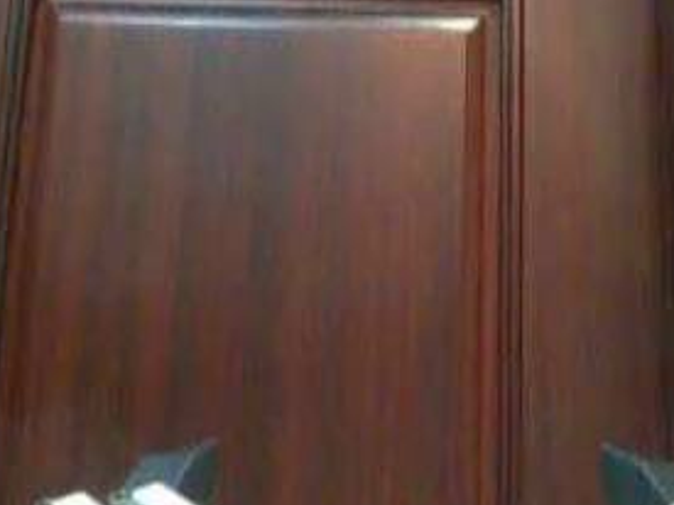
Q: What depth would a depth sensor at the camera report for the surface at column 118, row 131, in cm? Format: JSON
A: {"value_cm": 68}
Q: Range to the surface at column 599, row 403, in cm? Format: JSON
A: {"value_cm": 62}
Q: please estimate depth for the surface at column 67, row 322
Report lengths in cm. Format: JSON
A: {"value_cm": 66}
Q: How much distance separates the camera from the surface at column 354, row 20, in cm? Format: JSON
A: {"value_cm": 68}
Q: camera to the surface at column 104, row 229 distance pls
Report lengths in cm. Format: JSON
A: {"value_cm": 67}
